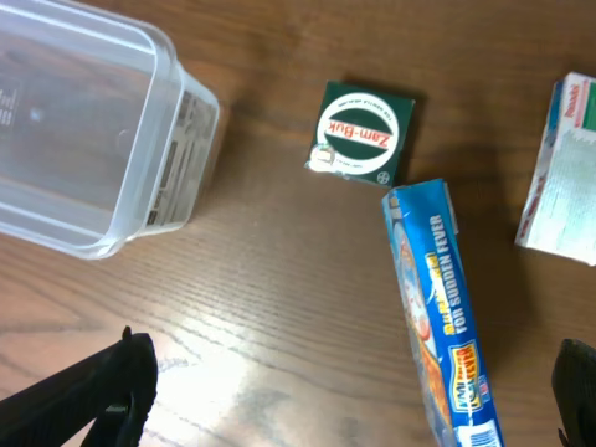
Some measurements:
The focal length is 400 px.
Input: Along the gripper's axis, how far is the green-and-white box located at (580, 168) ahead of the jaws?
Output: Roughly 0.182 meters.
Input: According to the camera on the gripper, do we move up or down to point at the green Zam-Buk tin located at (360, 132)?
Output: Up.
Input: Are the gripper and the blue box located at (438, 309) aligned to within 0.05 meters? (Y/N)
Output: N.
Input: For alignment with the green-and-white box located at (580, 168), is a rightward move of the end effector required? (Y/N)
Output: Y.
Input: Along the direction of approach, how far does the green Zam-Buk tin located at (360, 132) lie ahead of the tips?
Output: Roughly 0.206 meters.
Input: What's the depth of the blue box located at (438, 309) in this frame?
Output: Roughly 0.200 meters.
